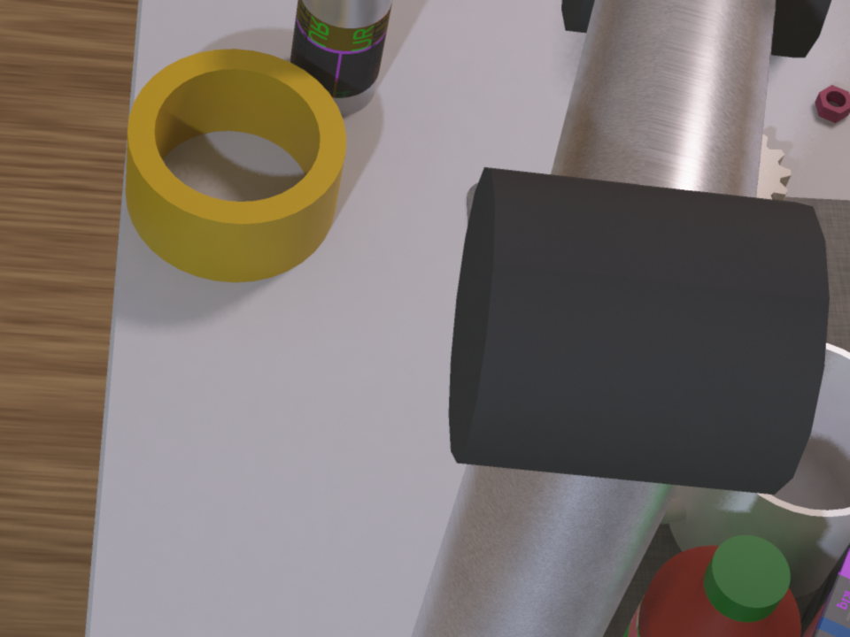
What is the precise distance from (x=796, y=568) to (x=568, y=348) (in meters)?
0.508

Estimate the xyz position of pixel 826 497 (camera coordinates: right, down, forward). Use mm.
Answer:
(182, 81, 982)

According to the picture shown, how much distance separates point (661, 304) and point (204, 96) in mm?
604

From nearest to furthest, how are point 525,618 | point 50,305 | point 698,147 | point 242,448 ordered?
1. point 698,147
2. point 525,618
3. point 242,448
4. point 50,305

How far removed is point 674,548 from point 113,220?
3.600ft

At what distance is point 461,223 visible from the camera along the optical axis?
3.419ft

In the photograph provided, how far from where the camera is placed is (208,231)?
97.3cm

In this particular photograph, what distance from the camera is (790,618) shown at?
0.833 m

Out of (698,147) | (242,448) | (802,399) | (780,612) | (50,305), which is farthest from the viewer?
(50,305)

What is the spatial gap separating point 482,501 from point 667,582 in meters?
0.326

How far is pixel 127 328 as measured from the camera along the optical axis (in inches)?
38.78

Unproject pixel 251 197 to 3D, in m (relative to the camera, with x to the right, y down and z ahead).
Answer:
(-0.083, -0.058, 1.033)

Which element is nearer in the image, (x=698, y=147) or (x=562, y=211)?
(x=562, y=211)

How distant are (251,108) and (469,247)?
1.830 feet

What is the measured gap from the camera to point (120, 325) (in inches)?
38.80

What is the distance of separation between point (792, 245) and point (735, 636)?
1.259 feet

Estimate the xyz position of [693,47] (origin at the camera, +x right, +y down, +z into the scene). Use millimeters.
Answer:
(67, -68, 540)

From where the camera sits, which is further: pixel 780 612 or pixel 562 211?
pixel 780 612

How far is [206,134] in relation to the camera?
1.050 metres

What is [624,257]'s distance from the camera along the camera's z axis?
0.451 meters

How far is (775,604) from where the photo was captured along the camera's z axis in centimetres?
80.4

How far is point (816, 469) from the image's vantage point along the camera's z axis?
0.989 m

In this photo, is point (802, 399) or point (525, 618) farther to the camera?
point (525, 618)
